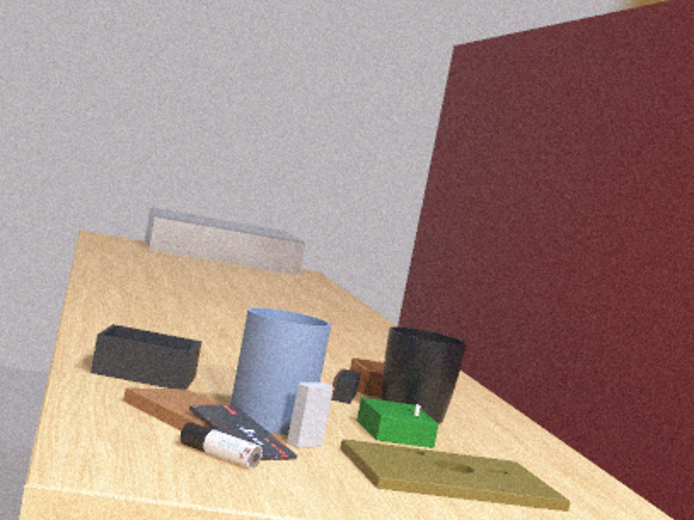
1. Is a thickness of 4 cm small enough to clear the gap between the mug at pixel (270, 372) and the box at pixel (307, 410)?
no
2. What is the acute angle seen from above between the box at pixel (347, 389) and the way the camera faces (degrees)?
5
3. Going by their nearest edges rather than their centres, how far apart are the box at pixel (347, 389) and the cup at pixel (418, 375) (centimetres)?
3
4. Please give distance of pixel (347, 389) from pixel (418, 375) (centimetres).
8
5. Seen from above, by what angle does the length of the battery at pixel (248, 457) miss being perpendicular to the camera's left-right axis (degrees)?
59
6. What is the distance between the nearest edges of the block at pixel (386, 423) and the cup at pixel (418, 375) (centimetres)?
3
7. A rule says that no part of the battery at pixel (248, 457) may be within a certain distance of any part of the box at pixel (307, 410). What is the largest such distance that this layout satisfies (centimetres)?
8
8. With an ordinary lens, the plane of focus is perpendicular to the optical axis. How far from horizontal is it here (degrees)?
86
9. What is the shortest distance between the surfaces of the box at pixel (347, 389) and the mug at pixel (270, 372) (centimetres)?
9
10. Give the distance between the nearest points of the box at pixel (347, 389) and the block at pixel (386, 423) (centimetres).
7
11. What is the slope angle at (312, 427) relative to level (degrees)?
90
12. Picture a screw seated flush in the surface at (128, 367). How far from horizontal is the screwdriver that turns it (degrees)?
0
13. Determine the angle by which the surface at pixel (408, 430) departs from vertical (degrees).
1
